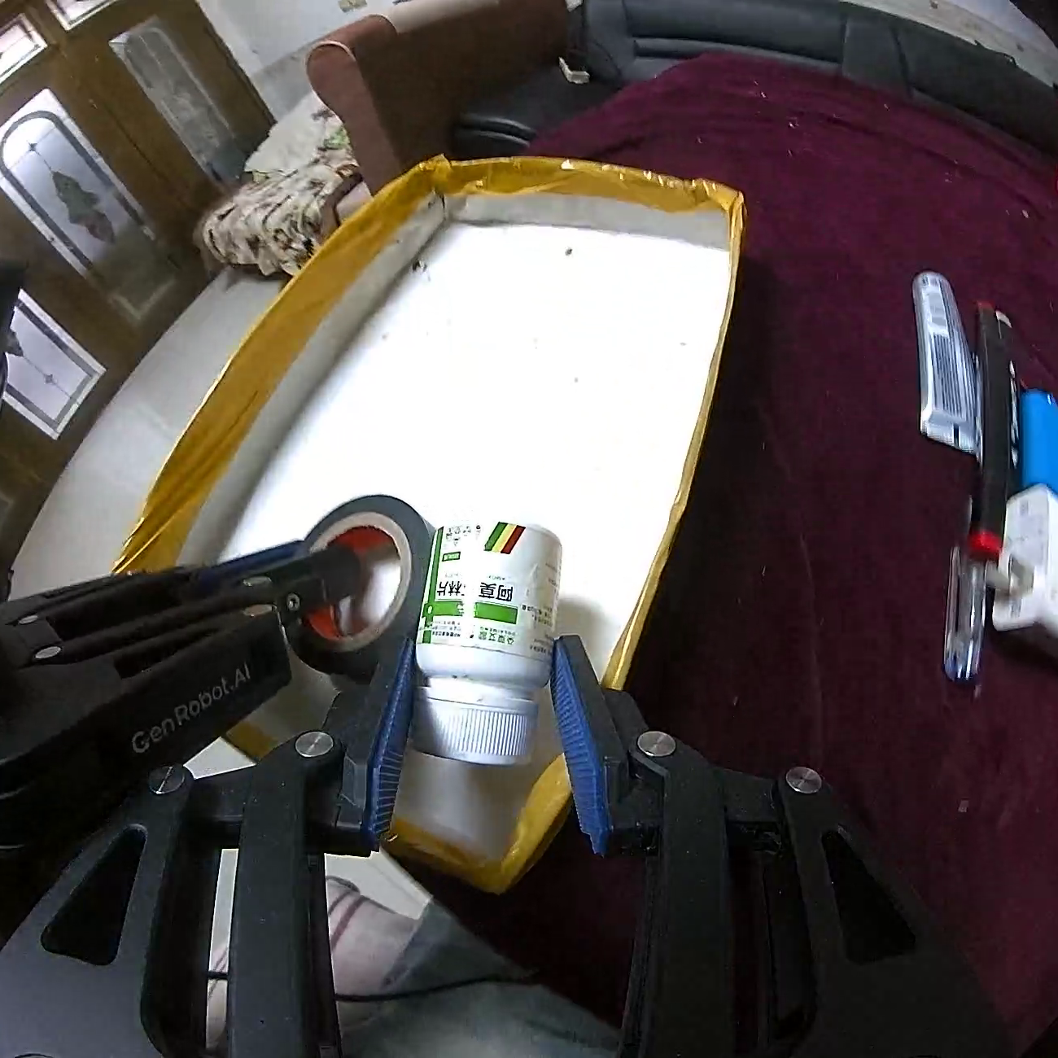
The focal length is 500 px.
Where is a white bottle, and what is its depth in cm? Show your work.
Pixel: (484, 640)
Edges: (471, 761), (497, 522)
Apparent size = √((497 − 471)² + (761 − 522)²) = 240 px
Real size ≈ 5.4 cm
Depth = focal length × real size / apparent size = 500 × 5.4 / 240 = 11.2 cm
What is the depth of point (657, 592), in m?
0.146
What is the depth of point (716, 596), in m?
0.142
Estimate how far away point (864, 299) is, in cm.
17.1
